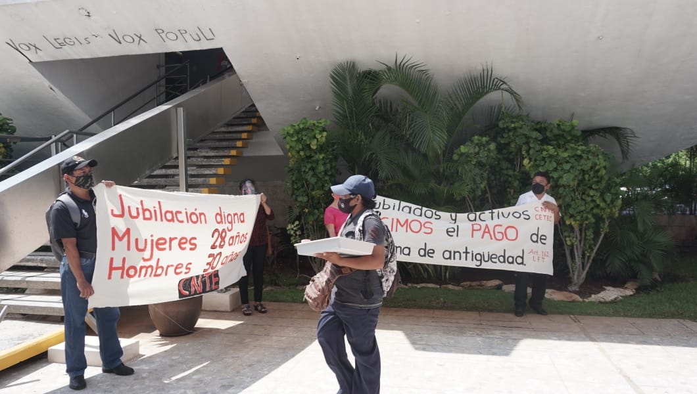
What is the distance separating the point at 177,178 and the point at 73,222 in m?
3.74

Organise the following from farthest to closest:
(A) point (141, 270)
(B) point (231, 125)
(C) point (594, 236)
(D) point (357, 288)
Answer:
(B) point (231, 125) → (C) point (594, 236) → (A) point (141, 270) → (D) point (357, 288)

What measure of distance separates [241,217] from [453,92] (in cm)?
396

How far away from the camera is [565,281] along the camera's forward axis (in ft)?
27.5

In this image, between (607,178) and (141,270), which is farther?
(607,178)

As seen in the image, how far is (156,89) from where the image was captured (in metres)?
13.1

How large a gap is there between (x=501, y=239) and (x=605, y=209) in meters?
1.64

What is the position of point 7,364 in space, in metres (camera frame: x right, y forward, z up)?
(-2.91, 4.72, -1.43)

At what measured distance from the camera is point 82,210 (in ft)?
14.5

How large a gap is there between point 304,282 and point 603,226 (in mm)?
4502

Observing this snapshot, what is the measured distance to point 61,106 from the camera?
33.7 ft

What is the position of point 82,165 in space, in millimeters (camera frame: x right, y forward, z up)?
(-2107, 4379, 253)

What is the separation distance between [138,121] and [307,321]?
11.4ft

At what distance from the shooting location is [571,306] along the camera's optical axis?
7.22 m

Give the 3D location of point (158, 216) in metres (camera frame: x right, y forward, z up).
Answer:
(-1.75, 5.08, -0.18)

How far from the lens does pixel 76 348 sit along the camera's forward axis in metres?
4.42

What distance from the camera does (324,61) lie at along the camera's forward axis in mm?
8281

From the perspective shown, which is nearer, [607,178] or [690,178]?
[607,178]

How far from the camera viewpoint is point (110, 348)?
4.75 metres

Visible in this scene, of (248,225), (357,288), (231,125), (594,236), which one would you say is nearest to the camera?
(357,288)

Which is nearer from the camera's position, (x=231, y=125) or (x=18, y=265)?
(x=18, y=265)

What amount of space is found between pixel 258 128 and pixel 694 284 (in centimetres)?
774

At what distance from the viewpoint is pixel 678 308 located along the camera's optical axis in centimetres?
701
